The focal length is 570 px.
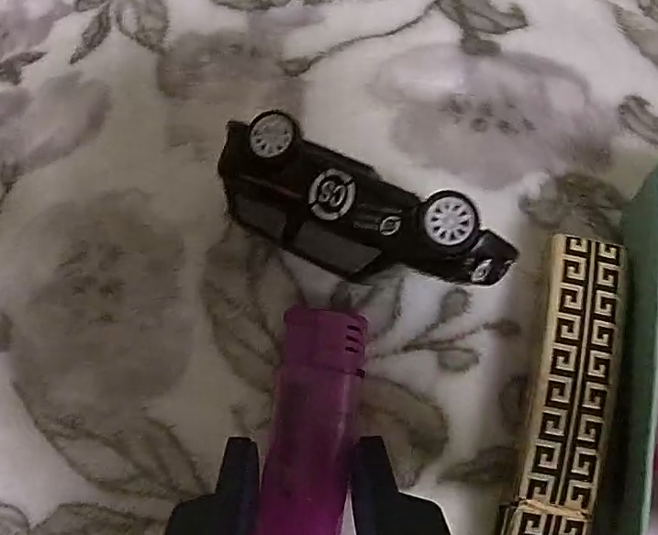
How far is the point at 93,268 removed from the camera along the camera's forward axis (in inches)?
6.01

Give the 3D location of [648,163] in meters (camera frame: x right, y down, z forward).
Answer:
(0.097, -0.033, 0.149)

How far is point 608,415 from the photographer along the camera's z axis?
0.110 metres

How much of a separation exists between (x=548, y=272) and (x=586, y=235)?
0.024 meters

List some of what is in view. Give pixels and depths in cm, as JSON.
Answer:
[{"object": "box", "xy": [645, 322], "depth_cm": 10.8}, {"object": "gold-patterned case", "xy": [567, 405], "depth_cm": 11.3}, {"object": "translucent purple lighter", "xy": [307, 487], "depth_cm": 11.0}, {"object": "black car", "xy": [361, 212], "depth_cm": 12.0}]

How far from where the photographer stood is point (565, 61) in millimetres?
165

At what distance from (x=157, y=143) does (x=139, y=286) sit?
4.8 cm

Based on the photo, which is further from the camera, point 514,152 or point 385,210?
point 514,152

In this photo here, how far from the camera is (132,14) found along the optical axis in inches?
7.58

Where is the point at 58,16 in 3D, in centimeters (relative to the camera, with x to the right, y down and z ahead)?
(-11.1, -10.8, 20.1)

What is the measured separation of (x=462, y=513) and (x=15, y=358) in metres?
0.129

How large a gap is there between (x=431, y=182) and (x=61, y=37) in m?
0.157

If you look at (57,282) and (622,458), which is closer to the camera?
(622,458)

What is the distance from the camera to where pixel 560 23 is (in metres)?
0.170

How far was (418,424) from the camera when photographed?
0.421 ft

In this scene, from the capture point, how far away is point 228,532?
0.260 feet

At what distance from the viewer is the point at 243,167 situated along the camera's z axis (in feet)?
0.416

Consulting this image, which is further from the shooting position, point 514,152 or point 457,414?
point 514,152
